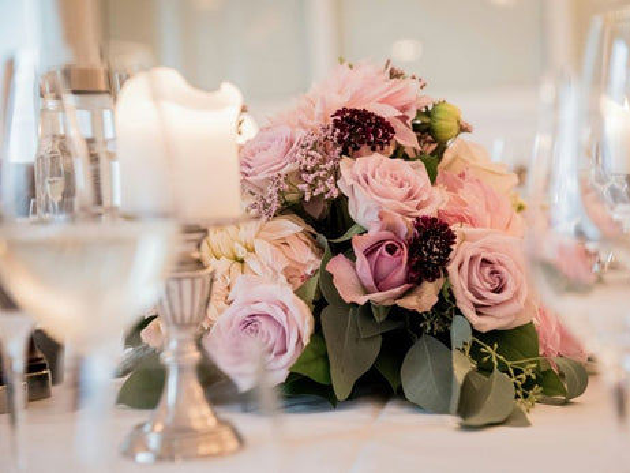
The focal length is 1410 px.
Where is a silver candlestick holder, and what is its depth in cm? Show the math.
Position in the image: (182, 383)
Opposite edges: (176, 460), (192, 225)
Size in the image = √((192 - 176)² + (460 - 225)²) = 236 px
Physical size ≈ 11.0 cm
Depth = focal length · physical size / size in the image = 1410 · 11.0 / 236 = 65.7 cm
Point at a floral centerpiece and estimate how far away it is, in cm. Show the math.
Position in the image: (381, 259)
Opposite edges: (250, 141), (557, 402)
Size in the image = √((557 - 250)² + (402 - 141)²) = 403 px
Physical size ≈ 27.1 cm
Depth = focal length · physical size / size in the image = 1410 · 27.1 / 403 = 94.8 cm
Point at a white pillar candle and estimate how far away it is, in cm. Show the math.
Position in the image: (177, 147)
Opposite edges: (152, 70), (203, 222)
Size in the image = √((203 - 152)² + (222 - 70)²) = 160 px
Physical size ≈ 9.1 cm
Depth = focal length · physical size / size in the image = 1410 · 9.1 / 160 = 80.2 cm
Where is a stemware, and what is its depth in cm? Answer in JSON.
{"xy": [618, 192], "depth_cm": 74.6}
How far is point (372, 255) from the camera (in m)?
0.94
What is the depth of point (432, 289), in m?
0.93
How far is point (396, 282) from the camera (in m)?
0.93
